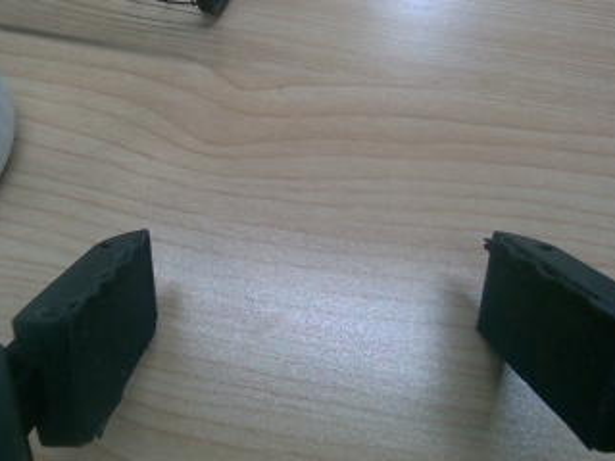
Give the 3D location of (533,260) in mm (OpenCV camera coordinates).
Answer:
(41, 5, 79)

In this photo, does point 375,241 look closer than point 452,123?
Yes

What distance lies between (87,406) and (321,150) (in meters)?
0.09

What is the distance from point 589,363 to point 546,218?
6.4 cm

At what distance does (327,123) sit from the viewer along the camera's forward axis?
5.28 inches

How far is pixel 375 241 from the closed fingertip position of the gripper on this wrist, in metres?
0.02

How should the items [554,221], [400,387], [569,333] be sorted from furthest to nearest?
[554,221] > [400,387] > [569,333]

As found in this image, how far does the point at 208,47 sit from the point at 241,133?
0.142ft

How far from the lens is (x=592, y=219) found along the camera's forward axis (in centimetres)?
12.2

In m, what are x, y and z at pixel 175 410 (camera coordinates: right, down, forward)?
(-0.030, 0.040, 0.091)

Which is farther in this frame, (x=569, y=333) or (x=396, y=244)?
(x=396, y=244)

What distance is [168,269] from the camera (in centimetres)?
10.7

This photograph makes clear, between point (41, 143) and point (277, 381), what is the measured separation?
0.10 metres

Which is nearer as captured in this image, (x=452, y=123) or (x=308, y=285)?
(x=308, y=285)

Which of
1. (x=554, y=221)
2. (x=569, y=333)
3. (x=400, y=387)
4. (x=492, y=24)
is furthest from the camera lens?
(x=492, y=24)

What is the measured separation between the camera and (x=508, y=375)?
0.10 metres

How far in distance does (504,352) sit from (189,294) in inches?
2.87

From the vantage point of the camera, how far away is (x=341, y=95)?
0.14 metres

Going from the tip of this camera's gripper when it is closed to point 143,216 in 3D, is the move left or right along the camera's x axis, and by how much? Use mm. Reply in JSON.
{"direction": "left", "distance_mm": 48}

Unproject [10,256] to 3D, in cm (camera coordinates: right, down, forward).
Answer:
(-7.9, 0.7, 10.6)

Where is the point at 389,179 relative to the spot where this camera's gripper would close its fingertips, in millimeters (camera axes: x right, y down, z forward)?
(22, -24, 12)

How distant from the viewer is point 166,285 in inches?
4.14

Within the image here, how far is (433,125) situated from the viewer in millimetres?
136

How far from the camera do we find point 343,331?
102 mm

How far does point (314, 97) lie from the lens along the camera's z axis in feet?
0.46

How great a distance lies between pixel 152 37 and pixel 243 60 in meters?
0.04

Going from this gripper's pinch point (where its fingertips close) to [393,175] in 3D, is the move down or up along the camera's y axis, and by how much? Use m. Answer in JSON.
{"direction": "up", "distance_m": 0.025}
